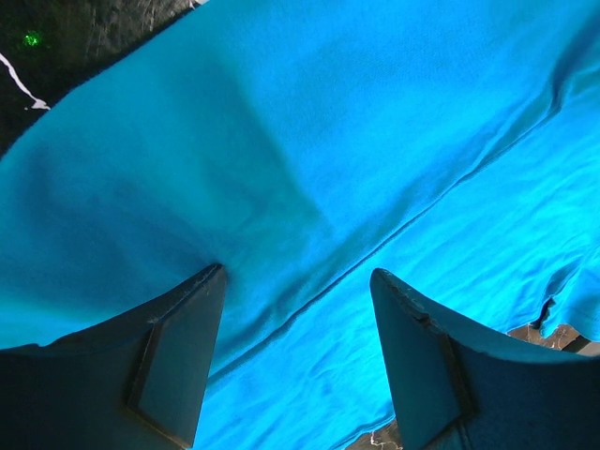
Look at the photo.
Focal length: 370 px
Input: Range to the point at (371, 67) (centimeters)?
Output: 13.3 cm
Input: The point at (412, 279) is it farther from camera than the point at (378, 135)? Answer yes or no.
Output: yes
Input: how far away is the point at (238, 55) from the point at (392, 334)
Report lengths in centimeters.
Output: 10.0 cm
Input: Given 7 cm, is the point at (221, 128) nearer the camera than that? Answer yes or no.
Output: no
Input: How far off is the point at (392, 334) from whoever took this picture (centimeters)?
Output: 11.7 cm
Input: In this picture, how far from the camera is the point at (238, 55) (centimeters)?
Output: 11.2 cm
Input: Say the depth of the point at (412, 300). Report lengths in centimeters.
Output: 10.5 cm
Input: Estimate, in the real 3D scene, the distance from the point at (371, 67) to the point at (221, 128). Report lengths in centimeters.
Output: 5.9 cm
